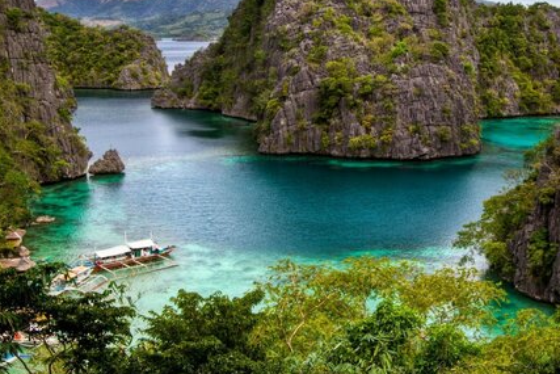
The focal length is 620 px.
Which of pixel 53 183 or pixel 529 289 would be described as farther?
pixel 53 183

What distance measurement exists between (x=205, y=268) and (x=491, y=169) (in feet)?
139

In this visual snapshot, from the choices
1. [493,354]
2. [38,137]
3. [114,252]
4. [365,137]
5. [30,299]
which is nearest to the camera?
[30,299]

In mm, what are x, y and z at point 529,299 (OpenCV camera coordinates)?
(14470, 6560, 35233)

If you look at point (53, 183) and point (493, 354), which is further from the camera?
point (53, 183)

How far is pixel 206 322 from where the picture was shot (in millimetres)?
15777

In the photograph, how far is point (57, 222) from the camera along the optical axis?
52.0 meters

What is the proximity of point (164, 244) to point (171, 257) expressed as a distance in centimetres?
300

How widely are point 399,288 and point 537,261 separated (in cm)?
1472

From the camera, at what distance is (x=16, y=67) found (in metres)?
64.1

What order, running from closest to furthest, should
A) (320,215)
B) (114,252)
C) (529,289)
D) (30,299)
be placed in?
(30,299)
(529,289)
(114,252)
(320,215)

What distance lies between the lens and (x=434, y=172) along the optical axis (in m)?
70.5

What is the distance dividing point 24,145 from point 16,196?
1812 centimetres

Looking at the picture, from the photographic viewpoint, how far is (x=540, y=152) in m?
44.4

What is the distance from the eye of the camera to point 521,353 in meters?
18.3

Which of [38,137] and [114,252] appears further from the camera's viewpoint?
[38,137]

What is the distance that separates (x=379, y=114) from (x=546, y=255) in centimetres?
4644

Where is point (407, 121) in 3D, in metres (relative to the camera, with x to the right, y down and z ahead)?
(16.38, -8.43, 78.31)

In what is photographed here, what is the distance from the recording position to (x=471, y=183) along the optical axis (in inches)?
2551

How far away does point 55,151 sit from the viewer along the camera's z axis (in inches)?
2527

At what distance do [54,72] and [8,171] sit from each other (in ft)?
103

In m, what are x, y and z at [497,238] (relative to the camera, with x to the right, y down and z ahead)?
(14.45, 3.41, 40.25)

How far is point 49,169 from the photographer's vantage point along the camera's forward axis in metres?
64.4
